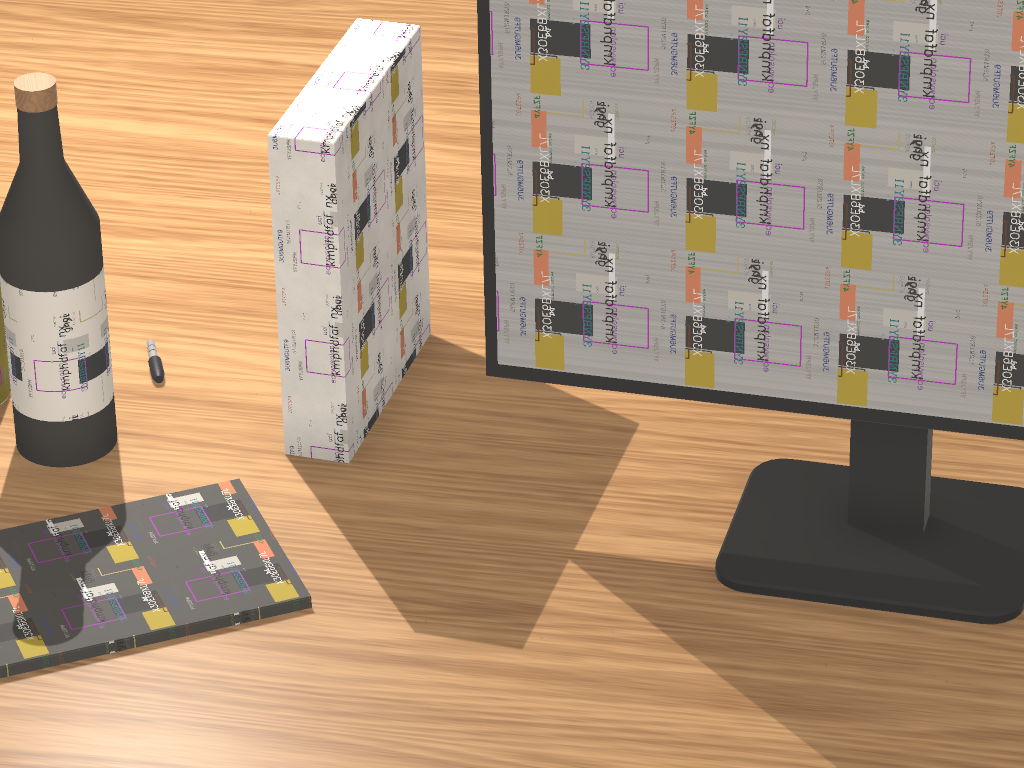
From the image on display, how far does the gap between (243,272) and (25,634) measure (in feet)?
1.77

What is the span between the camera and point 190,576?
9.078 feet

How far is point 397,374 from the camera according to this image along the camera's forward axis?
9.838 ft

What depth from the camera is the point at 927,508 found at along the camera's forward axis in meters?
2.80

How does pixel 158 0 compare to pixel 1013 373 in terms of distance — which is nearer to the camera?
pixel 1013 373

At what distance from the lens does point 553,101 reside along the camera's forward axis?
2684 mm

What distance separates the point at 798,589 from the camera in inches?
107.85

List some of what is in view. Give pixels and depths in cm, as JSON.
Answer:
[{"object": "plug", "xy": [155, 363], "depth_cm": 302.0}, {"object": "bottle", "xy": [54, 296], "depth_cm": 283.7}]

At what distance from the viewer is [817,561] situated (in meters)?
2.77

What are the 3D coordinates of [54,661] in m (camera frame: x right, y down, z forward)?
(-0.315, 0.191, 2.690)

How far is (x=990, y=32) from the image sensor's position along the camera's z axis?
2573 millimetres

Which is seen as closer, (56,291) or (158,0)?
(56,291)

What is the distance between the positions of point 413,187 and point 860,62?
1.579ft

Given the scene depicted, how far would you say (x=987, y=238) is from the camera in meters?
2.65

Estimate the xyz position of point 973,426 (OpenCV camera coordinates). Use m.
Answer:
(0.322, 0.030, 2.729)

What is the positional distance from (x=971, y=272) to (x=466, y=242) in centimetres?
63.8

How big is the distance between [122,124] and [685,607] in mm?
884

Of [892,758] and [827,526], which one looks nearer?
[892,758]
